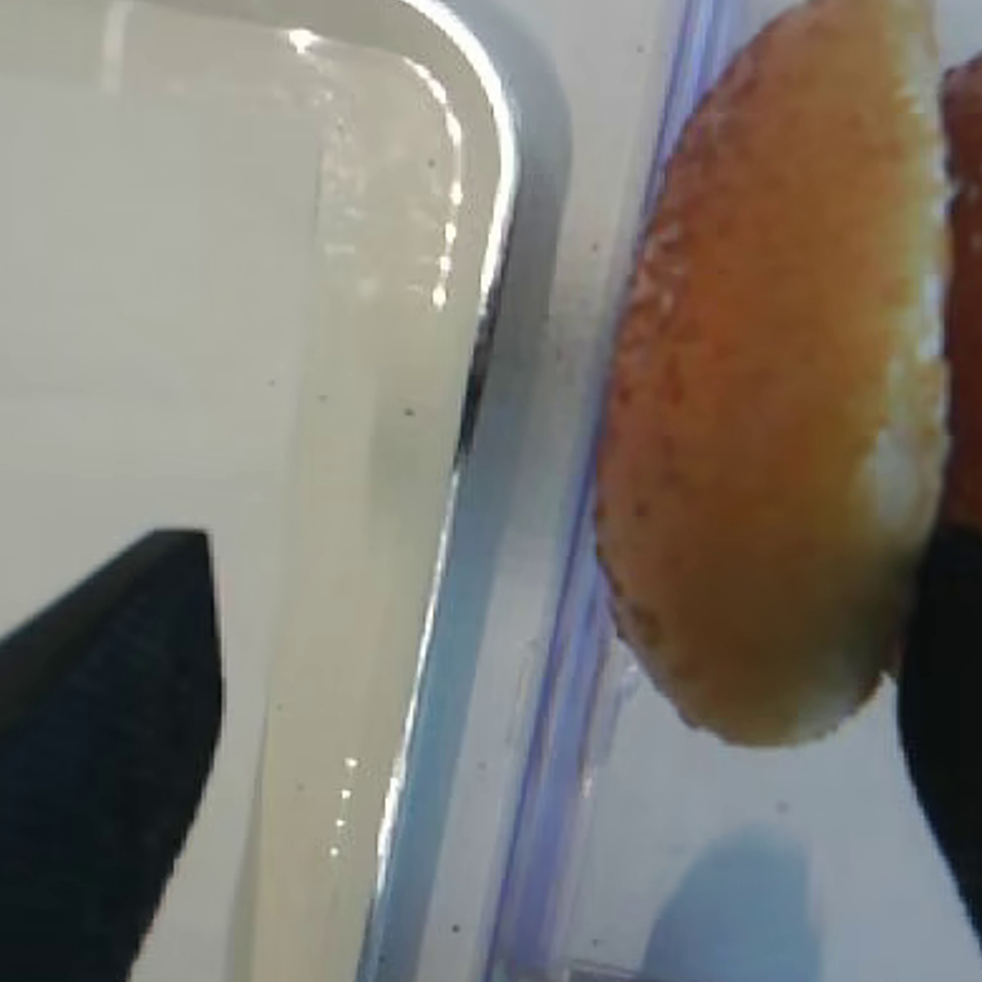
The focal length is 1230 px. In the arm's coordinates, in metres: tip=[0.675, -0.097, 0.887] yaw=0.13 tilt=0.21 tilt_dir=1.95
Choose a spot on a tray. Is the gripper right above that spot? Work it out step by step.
Tray: pixel (134, 207)
Where the gripper would land: (584, 403)
Offset right in the picture ≈ -0.077 m
Offset up in the picture ≈ 0.033 m
Picture right, in the arm's axes = (cos(yaw), sin(yaw)) = (cos(0.13), sin(0.13)) = (0.992, 0.130)
Picture up, in the arm's axes = (-sin(yaw), cos(yaw)) = (-0.130, 0.992)
Move = offset right × picture right + offset up × picture up = -0.077 × (0.992, 0.130) + 0.033 × (-0.130, 0.992) = (-0.081, 0.023) m
Target = tip + move = (0.675, -0.097) + (-0.081, 0.023) = (0.594, -0.074) m
Length of the move = √((-0.081)² + 0.023²) = 0.084 m
Lined up (within 0.02 m)? 0.084 ≥ 0.02, so no
